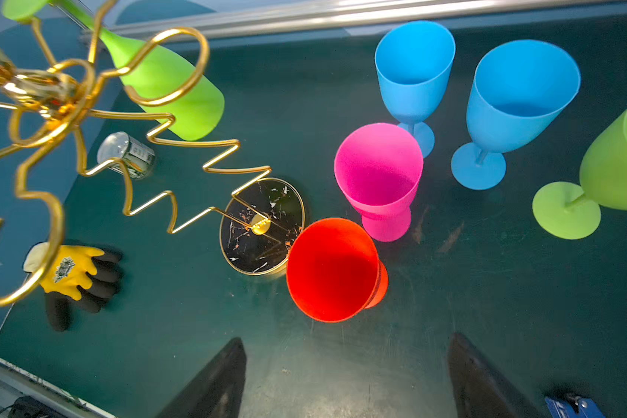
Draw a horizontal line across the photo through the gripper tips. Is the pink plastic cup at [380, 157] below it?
No.
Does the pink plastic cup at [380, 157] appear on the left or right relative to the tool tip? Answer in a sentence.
The pink plastic cup at [380, 157] lies to the gripper's right.
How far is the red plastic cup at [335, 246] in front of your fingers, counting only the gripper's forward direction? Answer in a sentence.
Looking down the gripper's axis, the fingertips are behind the red plastic cup at [335, 246] by 6 inches.
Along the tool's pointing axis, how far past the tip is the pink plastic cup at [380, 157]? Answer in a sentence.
For the fingertips to be even with the pink plastic cup at [380, 157], the arm must advance 8 inches.
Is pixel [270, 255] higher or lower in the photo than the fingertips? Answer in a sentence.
In the photo, pixel [270, 255] appears higher than the fingertips.
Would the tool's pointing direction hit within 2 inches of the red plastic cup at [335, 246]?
No
